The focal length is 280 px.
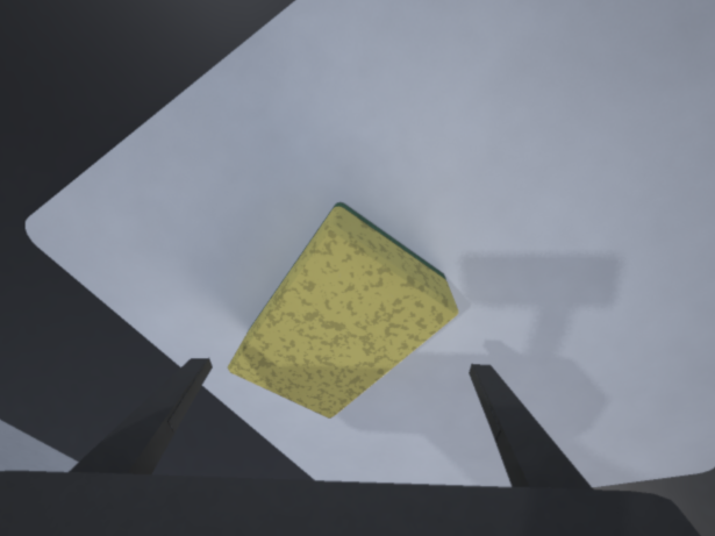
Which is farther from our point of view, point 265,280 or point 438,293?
point 265,280

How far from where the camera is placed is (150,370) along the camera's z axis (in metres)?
0.21

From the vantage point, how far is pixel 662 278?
0.458 ft

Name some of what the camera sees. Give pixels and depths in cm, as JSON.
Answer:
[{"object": "sponge", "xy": [343, 315], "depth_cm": 12.4}]

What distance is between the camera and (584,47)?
9.6 cm

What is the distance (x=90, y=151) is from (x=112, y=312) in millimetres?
103

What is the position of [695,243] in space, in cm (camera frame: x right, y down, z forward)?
(15.8, -1.1, 12.9)

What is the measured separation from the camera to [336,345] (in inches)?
5.27

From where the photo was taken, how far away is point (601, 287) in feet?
0.47

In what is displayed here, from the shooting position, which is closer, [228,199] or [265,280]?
[228,199]

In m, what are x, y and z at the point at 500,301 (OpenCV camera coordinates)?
(0.079, 0.019, 0.153)

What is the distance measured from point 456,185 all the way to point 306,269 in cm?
7.5

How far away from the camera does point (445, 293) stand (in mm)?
124

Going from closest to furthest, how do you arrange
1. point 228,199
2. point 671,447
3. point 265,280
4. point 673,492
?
point 228,199
point 265,280
point 671,447
point 673,492

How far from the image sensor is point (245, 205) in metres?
0.13

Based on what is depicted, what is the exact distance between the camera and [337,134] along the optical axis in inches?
4.54

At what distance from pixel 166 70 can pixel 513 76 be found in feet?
0.44

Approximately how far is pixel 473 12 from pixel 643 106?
7.4 cm
